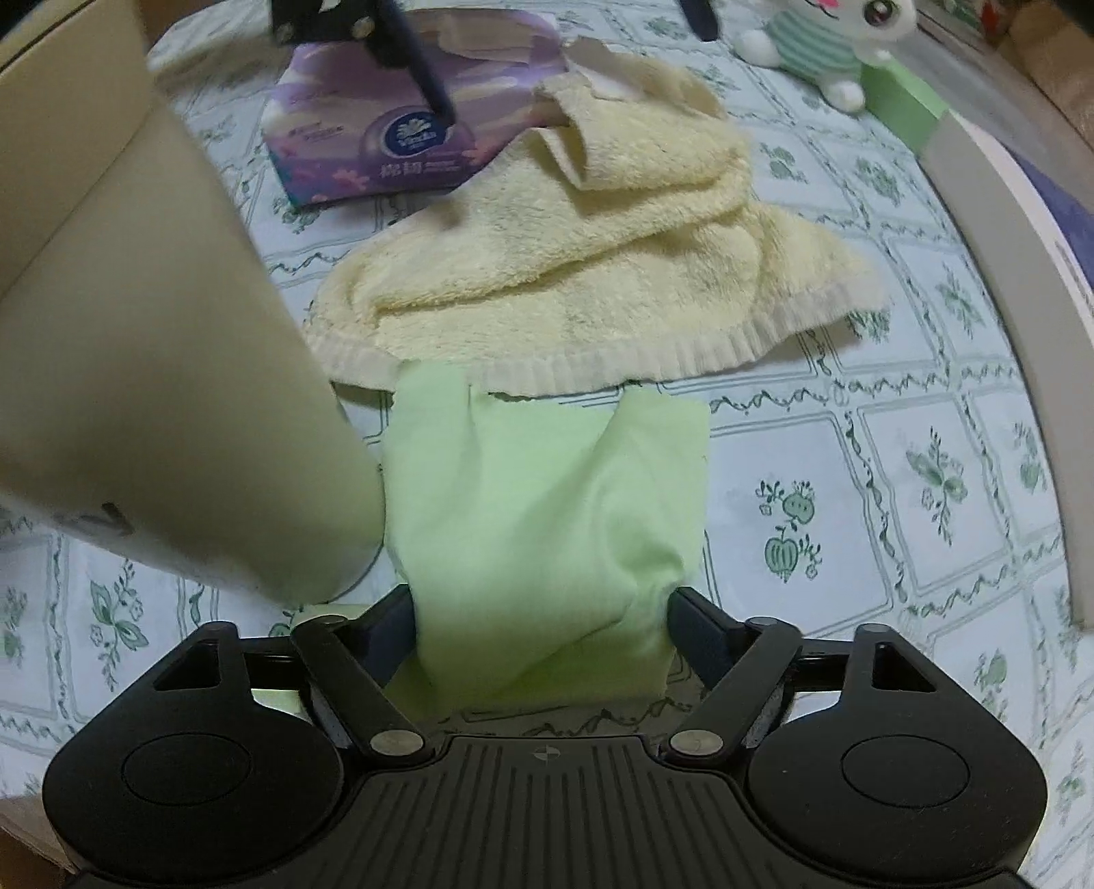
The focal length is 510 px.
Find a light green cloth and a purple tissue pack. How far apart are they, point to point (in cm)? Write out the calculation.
Light green cloth: pixel (545, 529), depth ≈ 14.7 cm
Purple tissue pack: pixel (347, 128), depth ≈ 16.3 cm
Difference in the image plane ≈ 17.7 cm
Depth difference = 16.3 - 14.7 = 1.6 cm
Straight-line distance = sqrt(difference in the image plane^2 + depth difference^2) = sqrt(17.7^2 + 1.6^2) = 17.8 cm
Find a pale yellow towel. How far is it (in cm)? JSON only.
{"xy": [613, 248], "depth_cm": 17.8}
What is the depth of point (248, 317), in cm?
7.5
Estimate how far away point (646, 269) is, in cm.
18.1
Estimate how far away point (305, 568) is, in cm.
12.1
